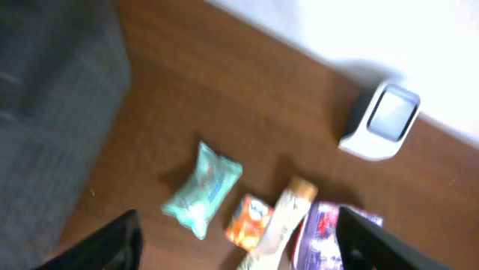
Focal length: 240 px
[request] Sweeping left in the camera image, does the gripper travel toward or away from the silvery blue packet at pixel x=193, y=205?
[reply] toward
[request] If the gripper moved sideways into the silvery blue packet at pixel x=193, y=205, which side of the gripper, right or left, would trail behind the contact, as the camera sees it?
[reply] right
